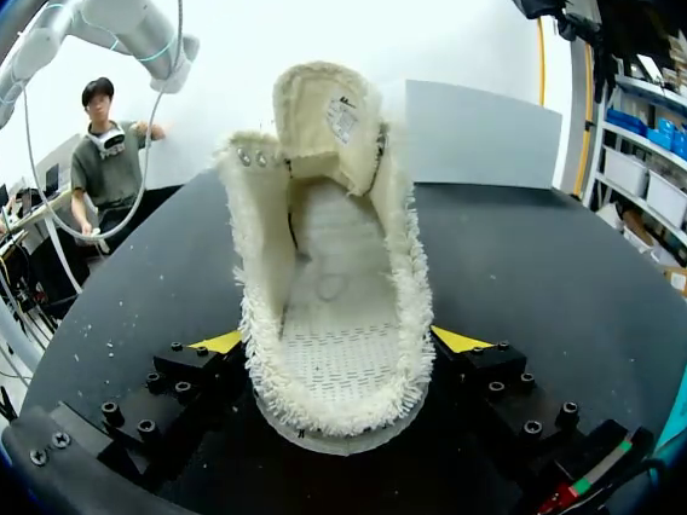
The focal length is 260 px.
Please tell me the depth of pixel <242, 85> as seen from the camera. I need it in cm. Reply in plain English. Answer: The estimated depth of pixel <242, 85> from the camera is 108.8 centimetres.
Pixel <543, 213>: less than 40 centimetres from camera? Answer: Yes.
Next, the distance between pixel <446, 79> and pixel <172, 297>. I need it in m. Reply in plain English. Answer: The direct distance between pixel <446, 79> and pixel <172, 297> works out to 1.657 metres.
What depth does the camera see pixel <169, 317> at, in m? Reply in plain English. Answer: From where the picture was taken, pixel <169, 317> is about 0.139 metres away.
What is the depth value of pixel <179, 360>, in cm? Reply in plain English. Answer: Pixel <179, 360> lies at roughly 6.6 centimetres from the camera.
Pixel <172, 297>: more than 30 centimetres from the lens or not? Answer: No.
